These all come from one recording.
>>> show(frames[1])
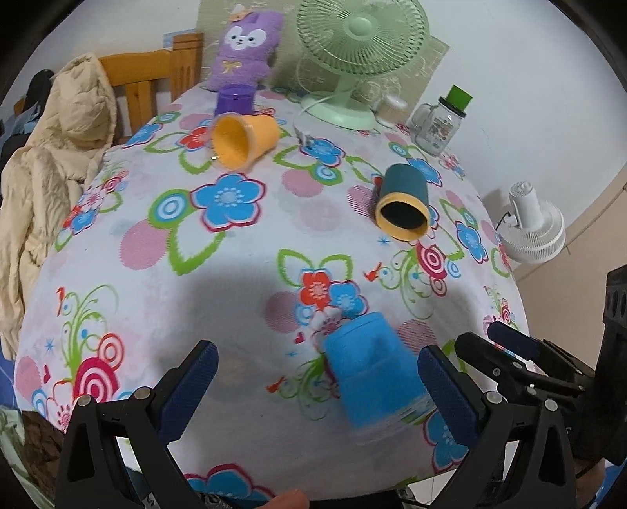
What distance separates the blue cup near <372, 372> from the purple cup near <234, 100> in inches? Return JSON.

{"result_in": 13.4}

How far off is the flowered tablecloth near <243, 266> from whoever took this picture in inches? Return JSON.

{"result_in": 8.4}

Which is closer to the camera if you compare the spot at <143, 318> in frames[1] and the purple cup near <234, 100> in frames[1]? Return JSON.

{"result": "spot at <143, 318> in frames[1]"}

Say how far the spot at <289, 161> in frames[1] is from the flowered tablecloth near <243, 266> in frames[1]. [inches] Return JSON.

{"result_in": 7.0}

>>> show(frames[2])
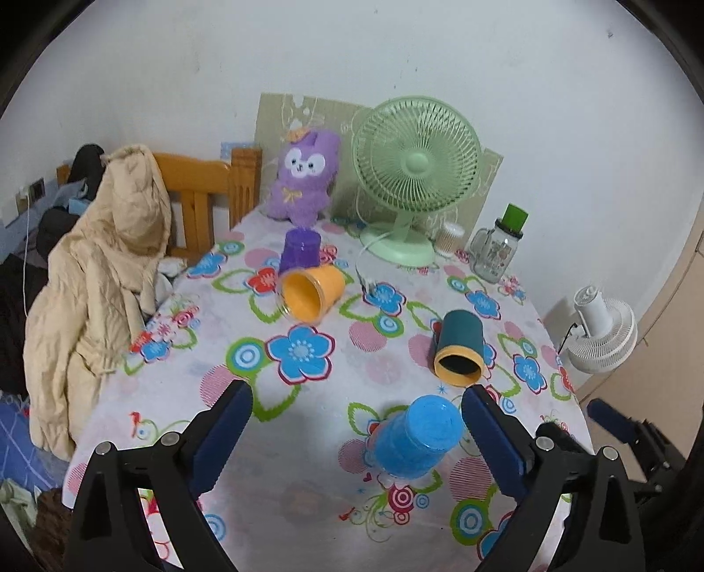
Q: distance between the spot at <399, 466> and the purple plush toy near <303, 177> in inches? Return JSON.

{"result_in": 20.9}

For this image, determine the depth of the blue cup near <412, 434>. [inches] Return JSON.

{"result_in": 7.6}

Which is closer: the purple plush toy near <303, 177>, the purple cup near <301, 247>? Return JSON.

{"result": "purple cup"}

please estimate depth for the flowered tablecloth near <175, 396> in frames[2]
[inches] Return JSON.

{"result_in": 9.3}

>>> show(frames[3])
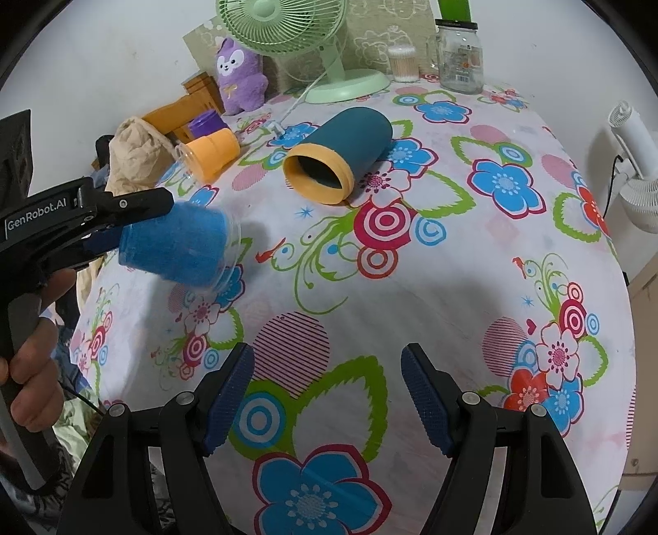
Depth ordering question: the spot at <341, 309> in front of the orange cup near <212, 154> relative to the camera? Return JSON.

{"result": true}

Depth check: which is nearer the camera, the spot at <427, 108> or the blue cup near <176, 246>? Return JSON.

{"result": "blue cup near <176, 246>"}

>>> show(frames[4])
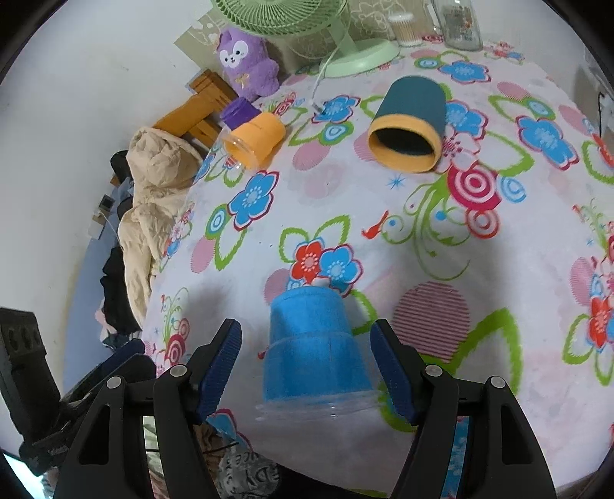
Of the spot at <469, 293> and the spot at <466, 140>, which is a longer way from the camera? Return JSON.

{"result": "spot at <466, 140>"}

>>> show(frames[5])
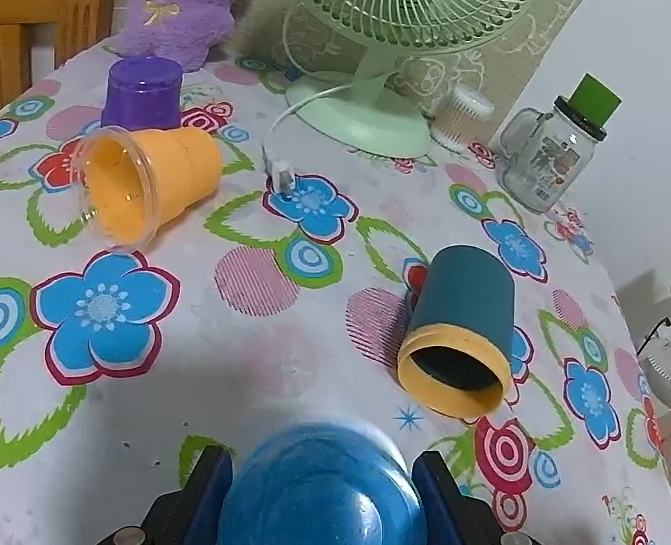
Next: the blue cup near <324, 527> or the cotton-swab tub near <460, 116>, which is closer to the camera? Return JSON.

{"result": "blue cup"}

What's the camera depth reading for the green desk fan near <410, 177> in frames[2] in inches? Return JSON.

{"result_in": 15.4}

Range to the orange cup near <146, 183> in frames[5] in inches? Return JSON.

{"result_in": 8.1}

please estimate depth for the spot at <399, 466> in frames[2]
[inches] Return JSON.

{"result_in": 8.4}

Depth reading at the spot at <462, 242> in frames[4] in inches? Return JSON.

{"result_in": 5.9}

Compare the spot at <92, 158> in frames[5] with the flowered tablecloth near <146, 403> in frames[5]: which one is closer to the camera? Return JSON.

{"result": "flowered tablecloth near <146, 403> in frames[5]"}

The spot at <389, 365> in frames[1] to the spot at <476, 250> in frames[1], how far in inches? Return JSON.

{"result_in": 12.2}

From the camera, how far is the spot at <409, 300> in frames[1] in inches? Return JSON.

{"result_in": 9.6}

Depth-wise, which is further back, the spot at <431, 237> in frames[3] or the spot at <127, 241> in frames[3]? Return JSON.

{"result": "spot at <431, 237> in frames[3]"}

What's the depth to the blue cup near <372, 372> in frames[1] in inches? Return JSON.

{"result_in": 5.6}

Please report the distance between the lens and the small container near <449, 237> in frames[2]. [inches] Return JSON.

{"result_in": 23.4}

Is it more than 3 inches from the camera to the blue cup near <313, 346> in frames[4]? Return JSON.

{"result": true}

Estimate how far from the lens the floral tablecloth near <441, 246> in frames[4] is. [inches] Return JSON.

{"result_in": 6.2}

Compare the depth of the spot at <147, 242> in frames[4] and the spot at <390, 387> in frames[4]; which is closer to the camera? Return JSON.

{"result": "spot at <390, 387> in frames[4]"}

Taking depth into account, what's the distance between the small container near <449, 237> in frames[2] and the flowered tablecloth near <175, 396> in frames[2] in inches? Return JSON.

{"result_in": 24.0}

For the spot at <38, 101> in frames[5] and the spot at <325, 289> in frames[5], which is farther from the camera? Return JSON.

{"result": "spot at <38, 101> in frames[5]"}

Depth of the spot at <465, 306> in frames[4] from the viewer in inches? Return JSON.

{"result_in": 5.3}

